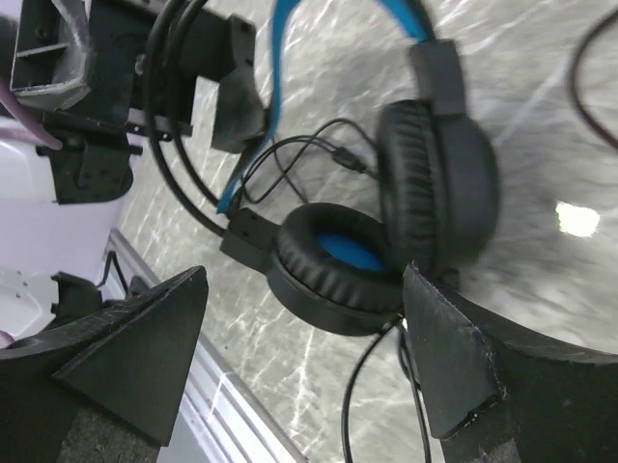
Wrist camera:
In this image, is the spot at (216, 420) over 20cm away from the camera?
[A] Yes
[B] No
A
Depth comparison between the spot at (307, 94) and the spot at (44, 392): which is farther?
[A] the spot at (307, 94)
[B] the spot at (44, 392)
A
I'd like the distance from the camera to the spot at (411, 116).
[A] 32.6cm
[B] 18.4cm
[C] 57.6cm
B
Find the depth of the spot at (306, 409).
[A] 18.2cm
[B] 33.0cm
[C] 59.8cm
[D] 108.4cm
B
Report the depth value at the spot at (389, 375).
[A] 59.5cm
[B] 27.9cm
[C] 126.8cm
B
